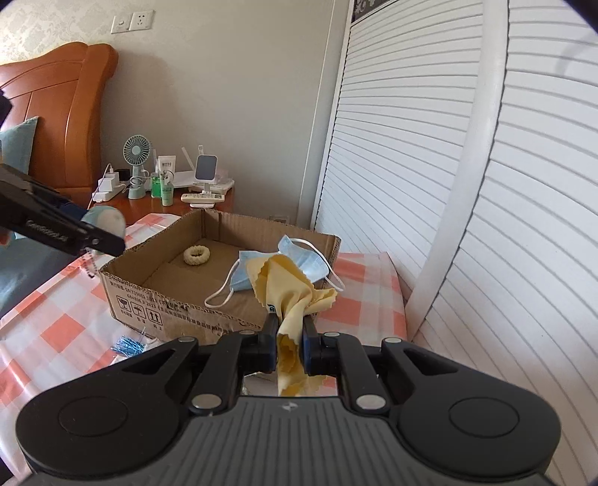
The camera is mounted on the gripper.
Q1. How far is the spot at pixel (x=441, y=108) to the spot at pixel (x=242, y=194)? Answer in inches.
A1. Approx. 33.8 in

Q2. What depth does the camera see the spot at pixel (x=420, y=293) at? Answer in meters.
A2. Approx. 0.398 m

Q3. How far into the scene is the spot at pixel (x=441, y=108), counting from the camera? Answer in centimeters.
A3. Approx. 38.0 cm

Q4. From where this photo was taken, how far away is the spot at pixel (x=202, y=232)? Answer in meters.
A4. Approx. 0.502 m

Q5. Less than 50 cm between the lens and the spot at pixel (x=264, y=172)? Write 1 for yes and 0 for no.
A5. 0

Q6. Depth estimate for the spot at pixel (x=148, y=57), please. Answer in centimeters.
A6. Approx. 74.6 cm

